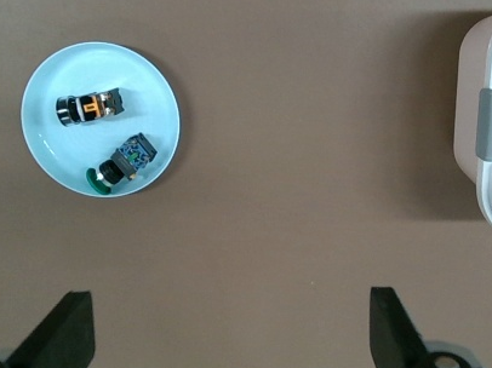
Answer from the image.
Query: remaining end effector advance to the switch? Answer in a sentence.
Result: The approach depth from the fingertips to the switch is about 36.5 cm.
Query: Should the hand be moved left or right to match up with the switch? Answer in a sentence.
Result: Relative to the end effector, the switch falls on the left.
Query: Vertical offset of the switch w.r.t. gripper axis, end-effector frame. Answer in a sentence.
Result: Seen from the wrist camera, the switch sits off the gripper axis vertically, at 4.5 cm up.
